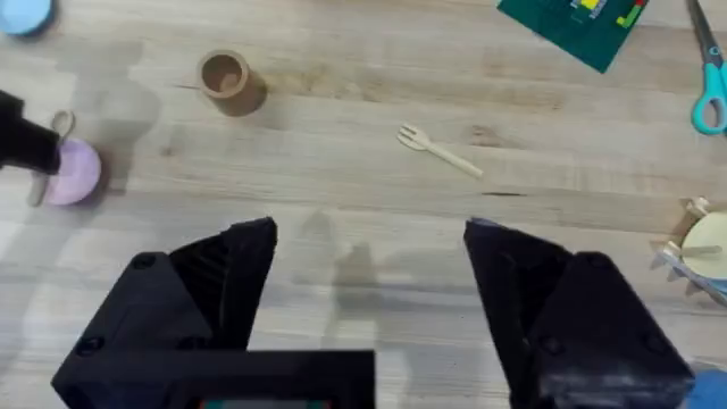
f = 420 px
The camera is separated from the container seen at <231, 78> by 484 millimeters.
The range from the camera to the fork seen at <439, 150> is 501 millimeters.
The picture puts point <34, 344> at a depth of 456 millimeters.
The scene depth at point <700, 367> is 474 millimeters.
